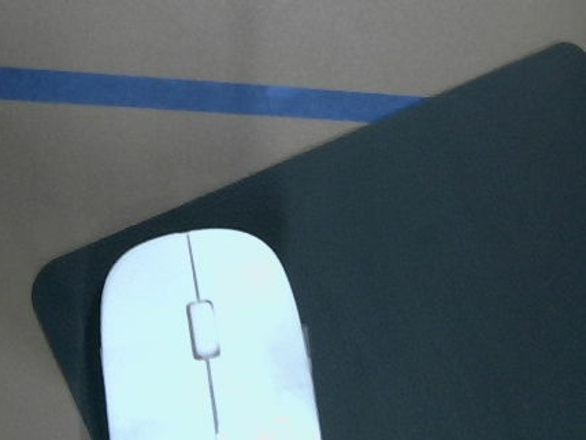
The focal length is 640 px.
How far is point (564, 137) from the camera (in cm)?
22.8
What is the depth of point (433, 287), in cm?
21.7
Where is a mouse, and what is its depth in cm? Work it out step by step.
Pixel: (210, 389)
Edges: (103, 364), (306, 346)
Apparent size = √((306 − 103)² + (364 − 346)²) = 204 px
Actual size ≈ 5.7 cm
Distance = focal length × actual size / apparent size = 640 × 5.7 / 204 = 17.9 cm
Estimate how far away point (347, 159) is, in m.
0.212
